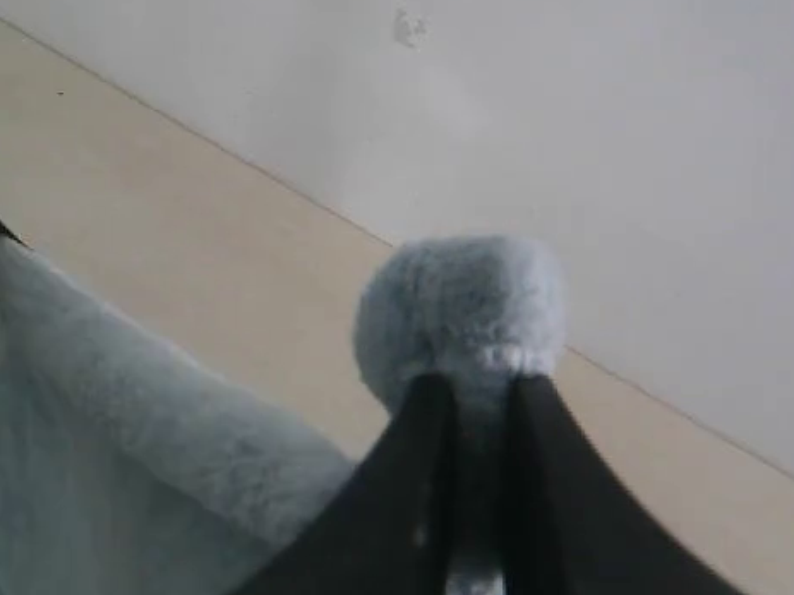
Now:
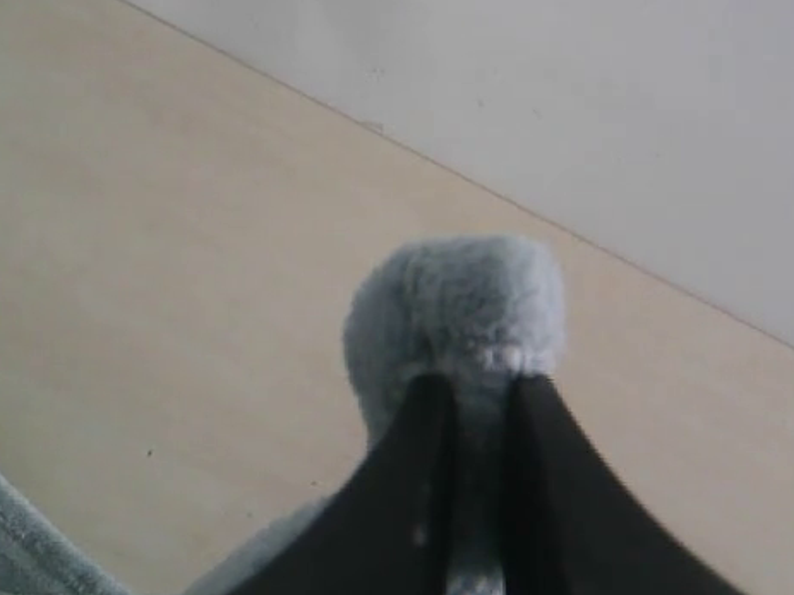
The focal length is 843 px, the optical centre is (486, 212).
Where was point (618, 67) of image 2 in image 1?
[643, 211]
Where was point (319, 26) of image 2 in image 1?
[371, 161]
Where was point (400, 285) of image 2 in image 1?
moved
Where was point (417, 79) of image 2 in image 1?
[457, 213]
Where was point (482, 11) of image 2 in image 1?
[520, 155]
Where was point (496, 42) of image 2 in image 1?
[532, 183]
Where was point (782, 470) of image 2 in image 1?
out of view
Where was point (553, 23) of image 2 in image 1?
[584, 169]
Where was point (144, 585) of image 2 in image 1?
out of view
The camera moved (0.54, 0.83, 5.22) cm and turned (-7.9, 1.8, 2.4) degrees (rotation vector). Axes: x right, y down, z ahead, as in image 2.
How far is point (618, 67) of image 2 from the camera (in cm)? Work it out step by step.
Same point in image 1: (643, 211)
Lens distortion: small
Corrected for the turn = (643, 211) rotated by (7.9, -1.8, -2.4) degrees = (615, 88)
Disparity in y = 88 − 67 = 21 px
Pixels from centre = 88 − 212 = -124 px
Depth = (focal length × move down − pixels from centre × move ahead) ÷ disparity = (843 × 0.83 − (-124) × 5.22) ÷ 21 = (699.69 − (-647.28)) ÷ 21 = 1346.97 ÷ 21 = 64.1 cm
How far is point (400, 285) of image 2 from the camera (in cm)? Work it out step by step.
Same point in image 1: it moved, so can't triangulate
Estimated depth ≈ 12.6 cm
